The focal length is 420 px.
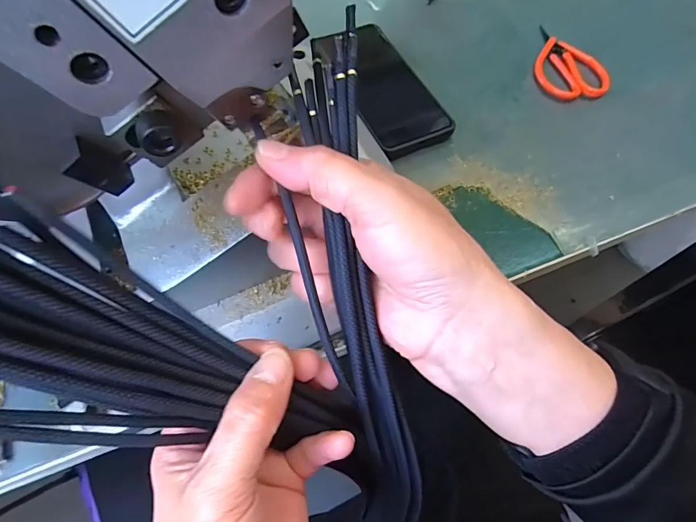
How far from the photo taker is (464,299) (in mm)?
160

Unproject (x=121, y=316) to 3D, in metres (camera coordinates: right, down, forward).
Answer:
(-0.074, 0.018, 0.139)

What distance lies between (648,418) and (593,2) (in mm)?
504

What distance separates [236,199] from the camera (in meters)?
0.162

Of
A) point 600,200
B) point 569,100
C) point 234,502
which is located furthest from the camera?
point 569,100

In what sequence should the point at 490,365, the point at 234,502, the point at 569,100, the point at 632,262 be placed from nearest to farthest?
1. the point at 234,502
2. the point at 490,365
3. the point at 569,100
4. the point at 632,262

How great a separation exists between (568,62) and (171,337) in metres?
0.477

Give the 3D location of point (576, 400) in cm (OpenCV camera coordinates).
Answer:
(9.4, 5.8, 17.4)

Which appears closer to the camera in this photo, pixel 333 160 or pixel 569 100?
pixel 333 160

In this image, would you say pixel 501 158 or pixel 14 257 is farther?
pixel 501 158

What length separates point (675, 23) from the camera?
0.459 m

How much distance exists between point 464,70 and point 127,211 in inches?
13.68

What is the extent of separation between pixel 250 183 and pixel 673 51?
1.684 feet

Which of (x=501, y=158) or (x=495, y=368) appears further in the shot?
(x=501, y=158)

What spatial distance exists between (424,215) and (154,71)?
10.2 centimetres

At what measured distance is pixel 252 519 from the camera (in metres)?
0.146

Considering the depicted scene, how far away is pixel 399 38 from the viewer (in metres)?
0.446

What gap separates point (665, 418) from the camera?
0.178 metres

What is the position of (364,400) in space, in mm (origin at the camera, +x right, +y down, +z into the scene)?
(7, 62, 186)

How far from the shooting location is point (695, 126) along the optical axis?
40.4cm

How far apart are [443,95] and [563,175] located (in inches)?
5.29

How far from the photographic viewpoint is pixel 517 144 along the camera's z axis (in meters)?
0.397

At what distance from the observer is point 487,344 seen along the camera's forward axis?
0.548 feet
